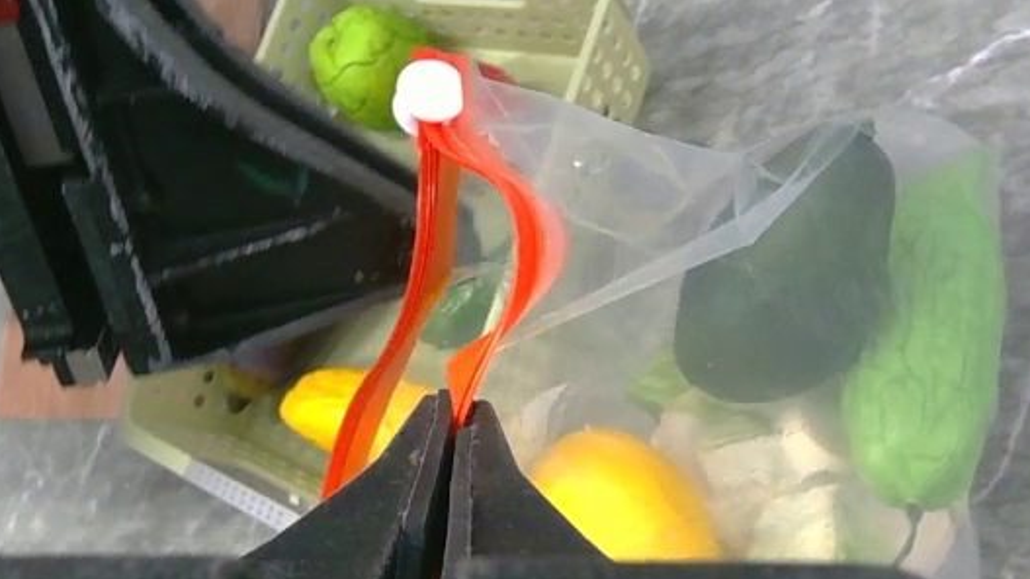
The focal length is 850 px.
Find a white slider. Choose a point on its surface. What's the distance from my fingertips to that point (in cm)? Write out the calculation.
Where the fingertips would meet: pixel (455, 412), depth ~ 14.9 cm
White slider: pixel (429, 102), depth ~ 18.3 cm
Forward = object depth - fingertip depth = 18.3 - 14.9 = 3.4 cm
Right of the fingertips ~ -0.7 cm
Down from the fingertips ~ -6.2 cm
Straight-line distance = sqrt(forward**2 + right**2 + down**2) = sqrt(3.4**2 + (-0.7)**2 + (-6.2)**2) = 7.1 cm
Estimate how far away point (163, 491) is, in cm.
54.9
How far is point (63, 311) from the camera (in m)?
0.181
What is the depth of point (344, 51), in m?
0.469
